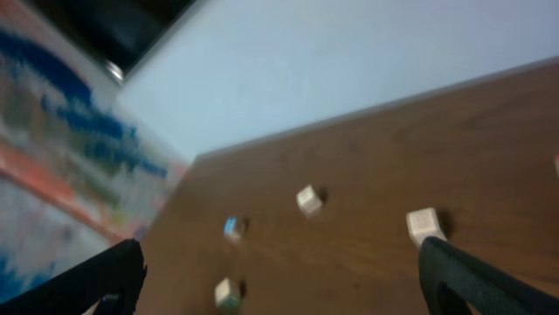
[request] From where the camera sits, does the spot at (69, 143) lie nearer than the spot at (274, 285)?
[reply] No
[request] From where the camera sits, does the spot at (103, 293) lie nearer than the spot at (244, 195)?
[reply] Yes
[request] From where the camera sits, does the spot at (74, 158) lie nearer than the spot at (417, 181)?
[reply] No
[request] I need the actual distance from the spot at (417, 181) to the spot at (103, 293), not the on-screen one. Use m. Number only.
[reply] 0.413
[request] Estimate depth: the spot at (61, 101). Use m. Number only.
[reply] 0.990
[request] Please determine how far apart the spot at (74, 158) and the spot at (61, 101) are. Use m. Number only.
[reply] 0.207
